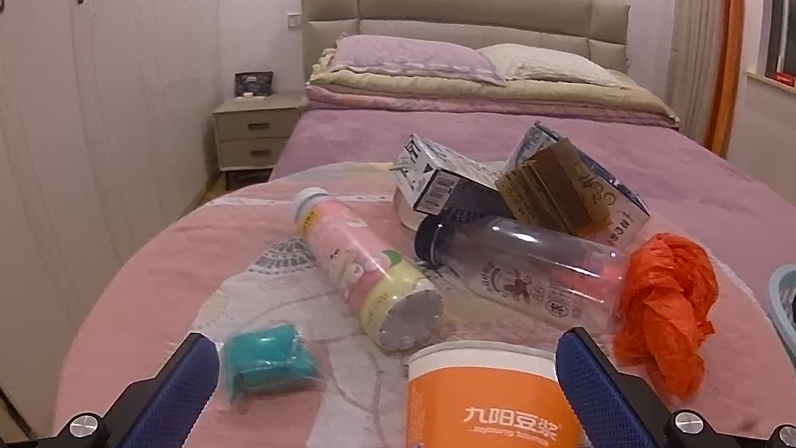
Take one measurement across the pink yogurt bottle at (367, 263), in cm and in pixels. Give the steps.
Physical size ≈ 4.4 cm
Edges: (337, 287), (390, 245)
Size in the image = √((390 - 337)² + (287 - 245)²) = 68 px
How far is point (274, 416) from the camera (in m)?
0.21
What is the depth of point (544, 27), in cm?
207.4
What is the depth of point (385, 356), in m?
0.26
